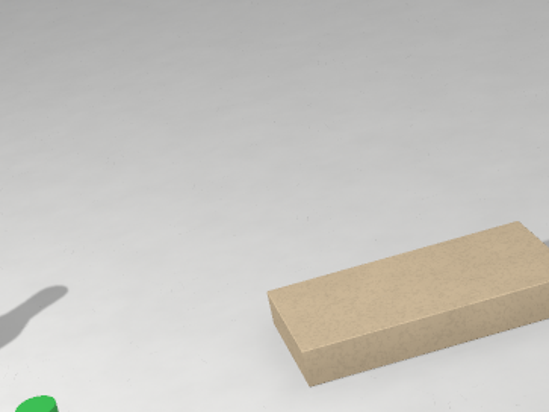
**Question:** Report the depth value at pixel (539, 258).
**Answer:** Around 1.25 m.

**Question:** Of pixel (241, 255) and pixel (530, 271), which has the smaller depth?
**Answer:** Pixel (530, 271) is closest.

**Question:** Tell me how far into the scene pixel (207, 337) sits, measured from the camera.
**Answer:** Around 1.30 m.

